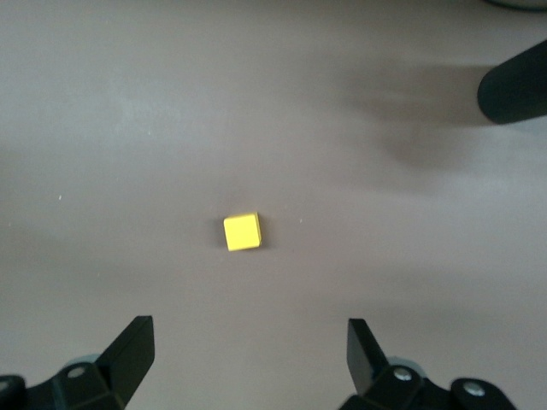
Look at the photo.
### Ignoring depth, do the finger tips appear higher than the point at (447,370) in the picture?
Yes.

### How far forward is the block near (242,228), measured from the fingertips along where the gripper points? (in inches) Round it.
Approx. 14in.

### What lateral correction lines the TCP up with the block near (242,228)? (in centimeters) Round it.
Left by 4cm.

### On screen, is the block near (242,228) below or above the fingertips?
Above.

